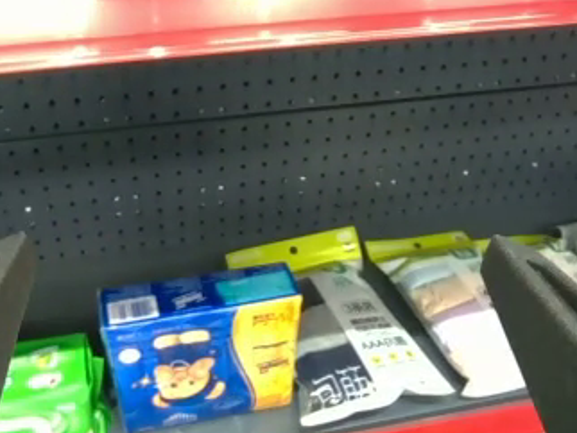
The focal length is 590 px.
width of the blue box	16 cm
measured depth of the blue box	48 cm
